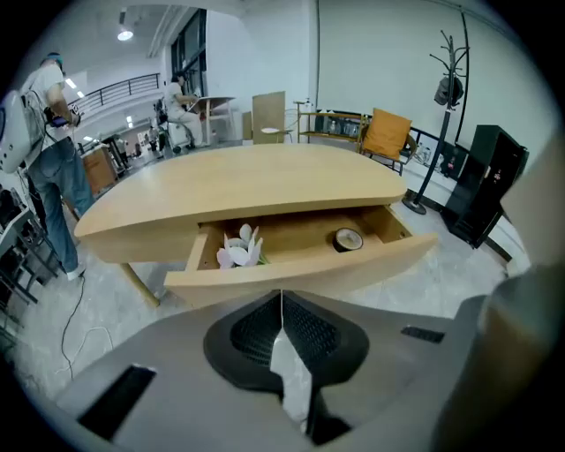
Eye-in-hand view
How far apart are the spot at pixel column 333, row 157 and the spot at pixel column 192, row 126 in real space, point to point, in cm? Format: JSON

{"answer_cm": 236.6}

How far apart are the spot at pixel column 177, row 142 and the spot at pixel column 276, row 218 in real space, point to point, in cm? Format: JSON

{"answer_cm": 255.7}

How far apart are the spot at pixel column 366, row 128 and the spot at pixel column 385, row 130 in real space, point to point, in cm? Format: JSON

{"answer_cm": 18.7}

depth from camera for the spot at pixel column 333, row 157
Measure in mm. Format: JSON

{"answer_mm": 358}

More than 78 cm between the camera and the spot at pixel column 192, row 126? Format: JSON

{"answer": true}

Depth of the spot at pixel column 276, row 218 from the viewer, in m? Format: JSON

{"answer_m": 0.285}

